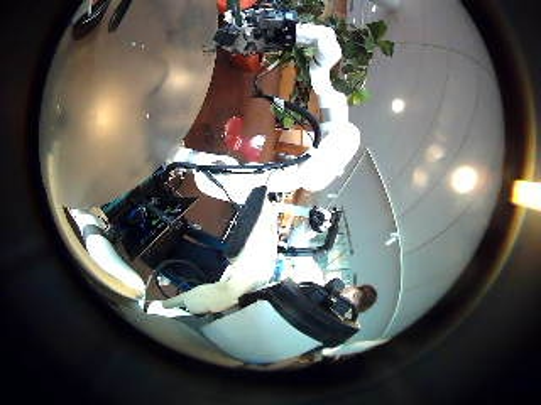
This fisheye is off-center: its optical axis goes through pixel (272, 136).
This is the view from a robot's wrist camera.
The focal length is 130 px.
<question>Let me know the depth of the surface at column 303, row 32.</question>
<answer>31 centimetres</answer>
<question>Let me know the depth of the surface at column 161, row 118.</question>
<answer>33 centimetres</answer>
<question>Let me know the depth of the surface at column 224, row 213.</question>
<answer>251 centimetres</answer>
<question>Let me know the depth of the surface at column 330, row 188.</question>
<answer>416 centimetres</answer>
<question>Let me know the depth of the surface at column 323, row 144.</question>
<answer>32 centimetres</answer>
